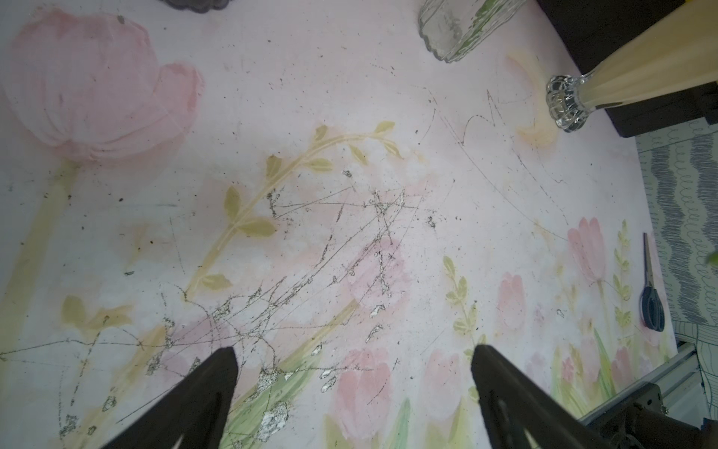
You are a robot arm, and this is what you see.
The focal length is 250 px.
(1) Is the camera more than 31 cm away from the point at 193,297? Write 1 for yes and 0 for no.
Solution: 0
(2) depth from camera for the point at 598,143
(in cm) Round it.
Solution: 47 cm.
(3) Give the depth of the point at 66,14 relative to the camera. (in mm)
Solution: 178 mm.
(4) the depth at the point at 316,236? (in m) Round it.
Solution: 0.23 m.
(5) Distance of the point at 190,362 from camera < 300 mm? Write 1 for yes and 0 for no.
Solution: 1
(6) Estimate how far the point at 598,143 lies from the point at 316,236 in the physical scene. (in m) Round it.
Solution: 0.56 m.
